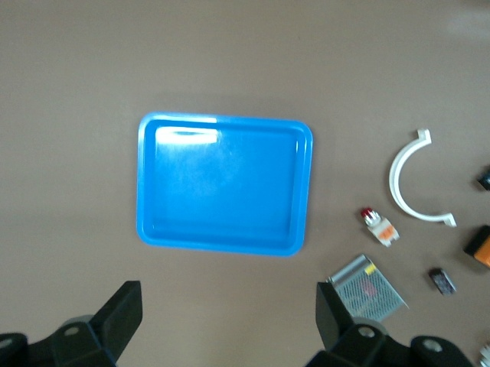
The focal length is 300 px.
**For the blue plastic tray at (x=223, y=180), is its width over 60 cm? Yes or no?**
no

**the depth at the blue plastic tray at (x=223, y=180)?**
60.3 cm

